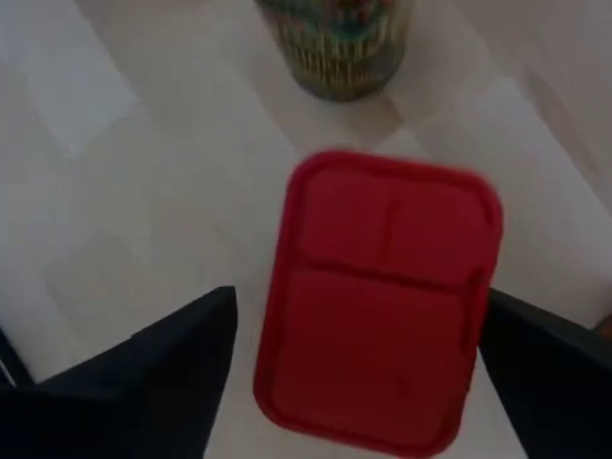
Compute the depth of the point at (207, 218) in camera coordinates. Measure in mm. Number only. 180
Does the camera see the point at (596, 279) at a greater distance than the point at (335, 338)? Return a boolean. True
Can you tell if the point at (250, 267) is more than 80 millimetres away from the camera? Return a boolean. True
